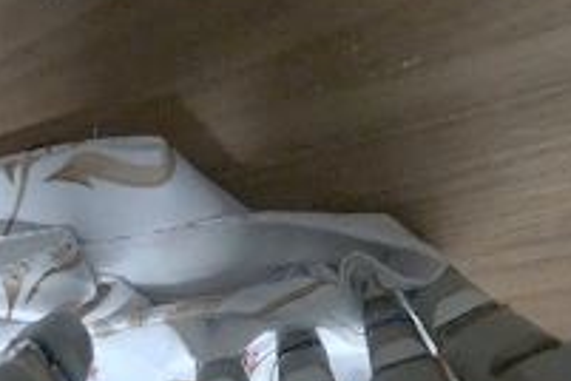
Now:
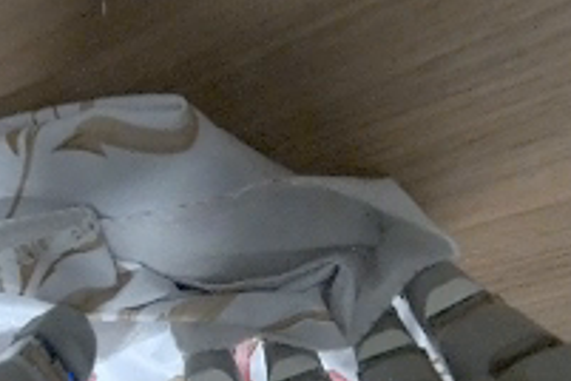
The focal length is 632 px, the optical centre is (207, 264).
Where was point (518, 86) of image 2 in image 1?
[425, 220]
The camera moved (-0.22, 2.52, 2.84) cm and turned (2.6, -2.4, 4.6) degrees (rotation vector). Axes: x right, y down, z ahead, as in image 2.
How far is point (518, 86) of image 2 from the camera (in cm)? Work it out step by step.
Same point in image 1: (425, 220)
Lens distortion: small, but non-square pixels can throw off triangulation
Depth ≈ 12.8 cm
